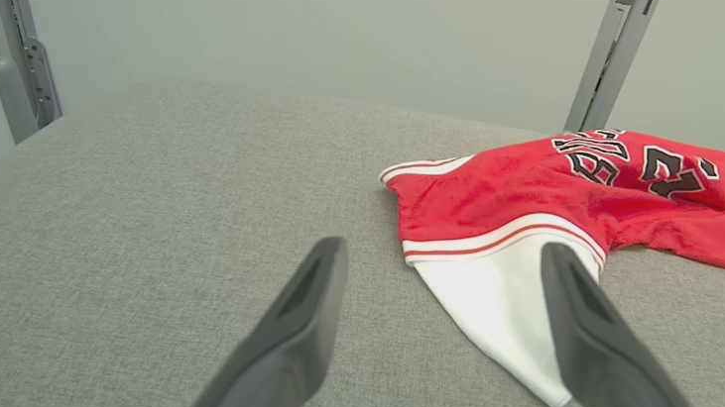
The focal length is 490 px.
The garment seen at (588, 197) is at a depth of 32.9 cm.
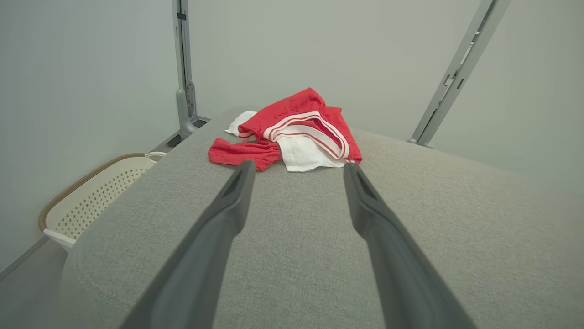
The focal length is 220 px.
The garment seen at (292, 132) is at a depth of 39.3 cm.
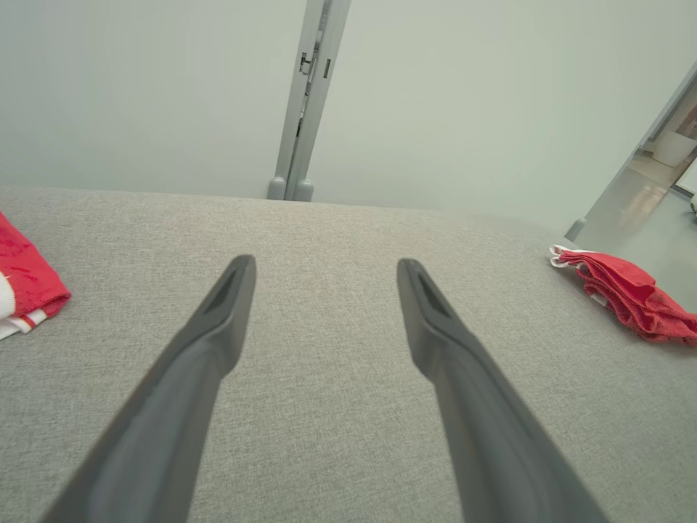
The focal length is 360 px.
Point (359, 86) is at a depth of 72.8 cm.
